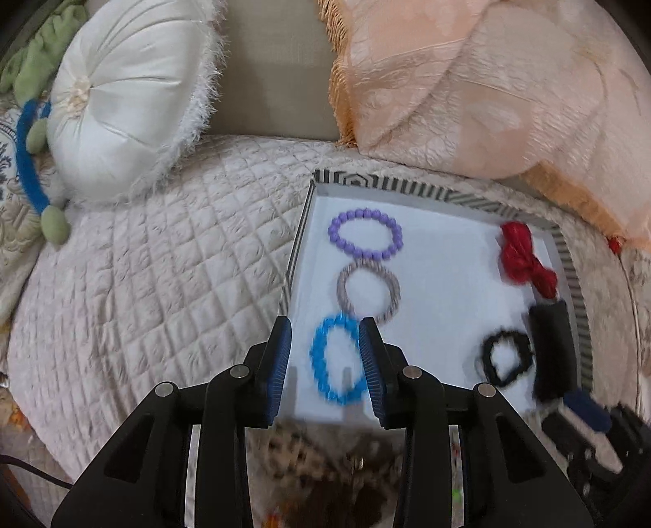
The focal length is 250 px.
Prompt: Give me the range from the camera to the quilted bed cover at pixel (170,259). Measure in mm.
Response: 236 millimetres

Prompt: Give me the range from the camera to pixel (394,328). Measure in mm.
Response: 201 millimetres

Prompt: Give me the range from the camera to pixel (324,149). Measure in mm.
Response: 342 millimetres

Prompt: Give me the range from the camera to pixel (127,227). Measure in mm.
Response: 258 millimetres

Prompt: Give me the range from the camera to pixel (467,127). Measure in mm.
Response: 258 millimetres

